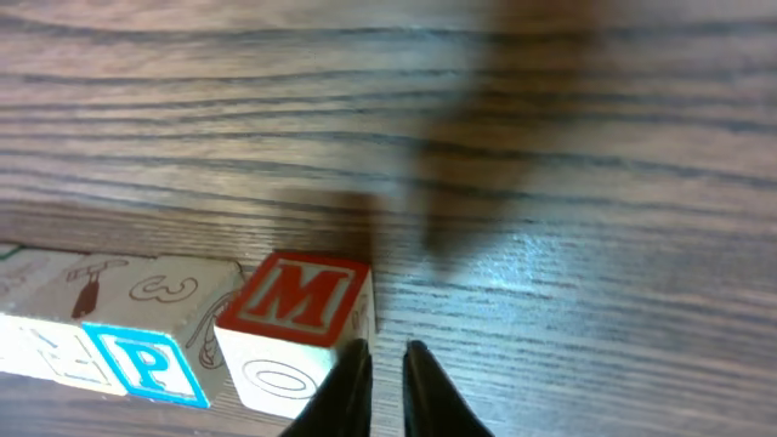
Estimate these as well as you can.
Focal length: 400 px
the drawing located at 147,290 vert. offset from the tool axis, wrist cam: up: 0.4 cm
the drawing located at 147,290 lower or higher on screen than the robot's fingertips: higher
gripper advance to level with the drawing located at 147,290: 2.2 cm
